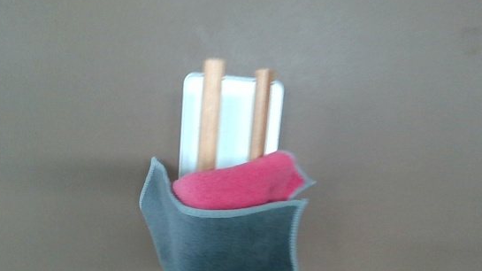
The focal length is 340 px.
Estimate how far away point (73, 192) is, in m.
0.383
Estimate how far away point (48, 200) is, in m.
0.383
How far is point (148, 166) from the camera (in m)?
0.382
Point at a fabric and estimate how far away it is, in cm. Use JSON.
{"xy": [225, 259], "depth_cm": 27.1}
